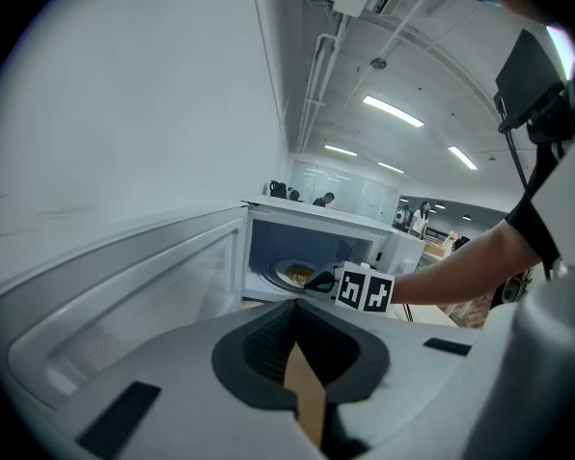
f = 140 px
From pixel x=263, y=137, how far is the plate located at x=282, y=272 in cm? 163.8 cm or so.
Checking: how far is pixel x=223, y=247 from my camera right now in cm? It's 22.6 cm away.
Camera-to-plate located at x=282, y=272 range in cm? 43.0 cm from the camera.
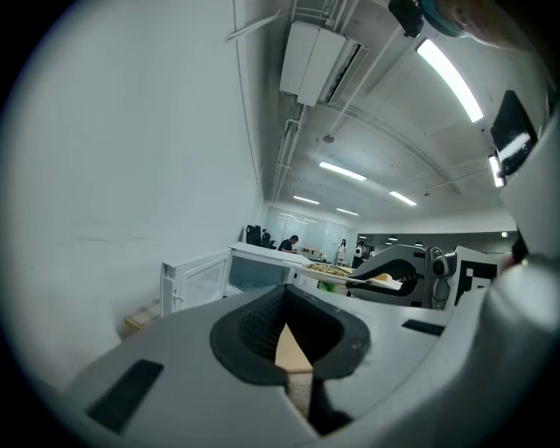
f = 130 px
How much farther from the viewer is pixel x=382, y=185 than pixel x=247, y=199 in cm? Approximately 159.4 cm.
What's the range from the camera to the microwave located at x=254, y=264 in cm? The camera is 74.9 cm from the microwave located at x=254, y=264.
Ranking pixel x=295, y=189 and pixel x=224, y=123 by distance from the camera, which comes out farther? Probably pixel x=295, y=189.
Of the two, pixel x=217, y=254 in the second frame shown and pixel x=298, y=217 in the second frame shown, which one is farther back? Looks like pixel x=298, y=217 in the second frame shown.
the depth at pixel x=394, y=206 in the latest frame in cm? Roughly 495.6 cm from the viewpoint.
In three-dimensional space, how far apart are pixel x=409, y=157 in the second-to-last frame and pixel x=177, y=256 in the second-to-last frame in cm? Just about 651.6 cm.
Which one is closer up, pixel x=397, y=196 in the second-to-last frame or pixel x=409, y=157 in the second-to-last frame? Pixel x=409, y=157 in the second-to-last frame is in front.
